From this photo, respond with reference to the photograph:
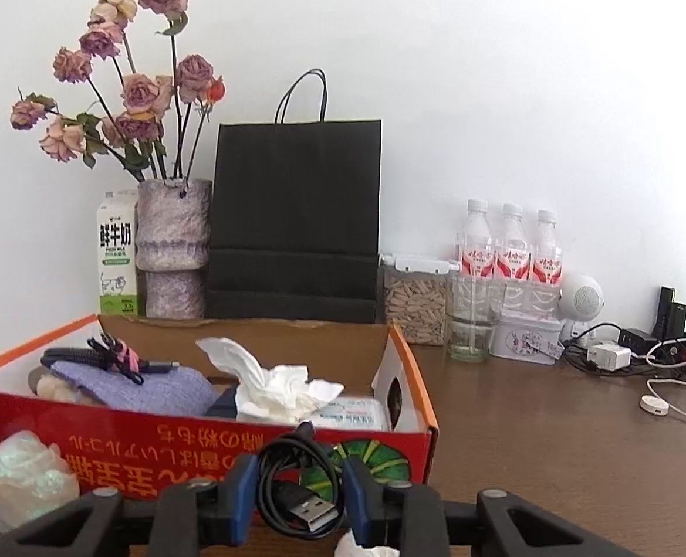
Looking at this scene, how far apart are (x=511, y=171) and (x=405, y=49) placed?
0.277 metres

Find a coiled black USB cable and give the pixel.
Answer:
(297, 492)

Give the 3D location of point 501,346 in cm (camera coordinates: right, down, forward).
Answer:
(23.2, 9.2, 60.1)

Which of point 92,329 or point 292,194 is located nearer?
point 92,329

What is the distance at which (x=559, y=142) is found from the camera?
26.99 inches

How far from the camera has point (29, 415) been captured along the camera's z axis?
0.681 ft

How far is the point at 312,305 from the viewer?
25.24 inches

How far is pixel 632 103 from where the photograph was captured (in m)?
0.660

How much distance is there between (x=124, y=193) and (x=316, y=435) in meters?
0.664

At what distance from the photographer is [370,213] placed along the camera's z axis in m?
0.614

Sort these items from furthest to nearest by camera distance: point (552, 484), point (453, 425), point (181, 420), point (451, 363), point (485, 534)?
point (451, 363) > point (453, 425) > point (552, 484) > point (181, 420) > point (485, 534)

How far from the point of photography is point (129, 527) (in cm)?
7.1

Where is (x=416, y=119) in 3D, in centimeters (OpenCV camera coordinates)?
(12.8, -27.4, 70.4)

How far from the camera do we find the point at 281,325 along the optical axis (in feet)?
1.417

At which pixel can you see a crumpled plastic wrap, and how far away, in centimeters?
(27,483), 16.0 centimeters

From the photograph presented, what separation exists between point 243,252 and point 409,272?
0.245 metres

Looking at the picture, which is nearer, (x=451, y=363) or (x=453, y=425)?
(x=453, y=425)

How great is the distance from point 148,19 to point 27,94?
0.342 m

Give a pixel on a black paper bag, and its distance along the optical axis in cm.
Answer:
[294, 219], 63.6 cm

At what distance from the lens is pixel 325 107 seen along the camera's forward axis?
69.3 cm
